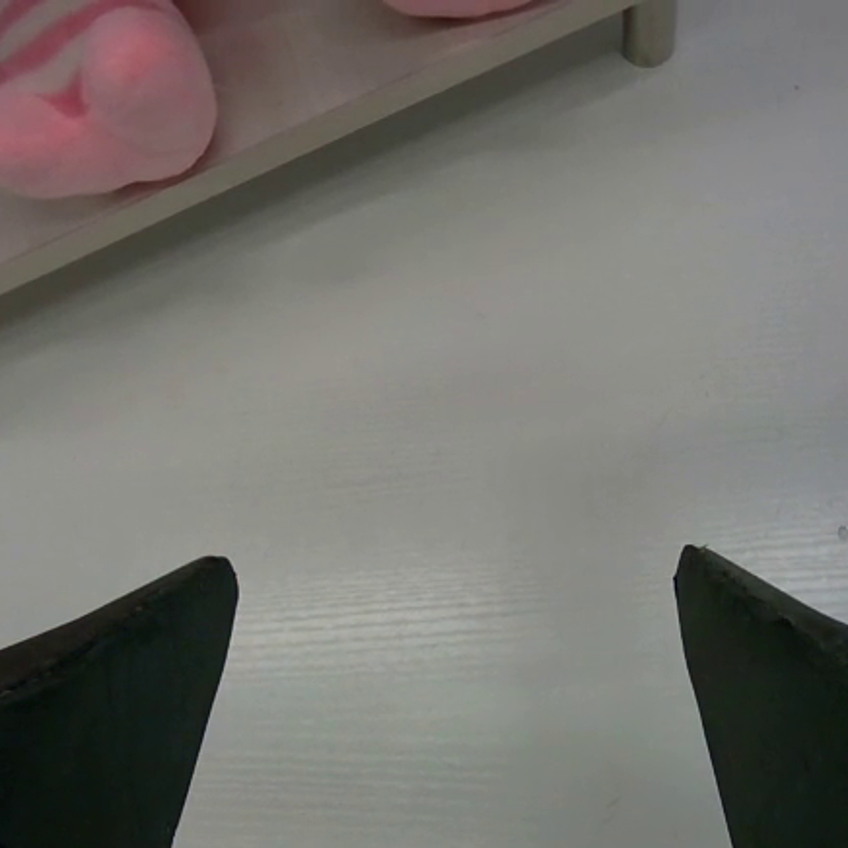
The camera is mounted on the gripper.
Q: My fingers vs the toy at x=94, y=92: how far apart, left to right?
a: right by 4.9in
b: left by 4.9in
A: b: left by 4.9in
Q: How much reach is still needed along the approach axis to get level with the toy at x=94, y=92?
a: 7.1in
b: 12.4in
A: a: 7.1in
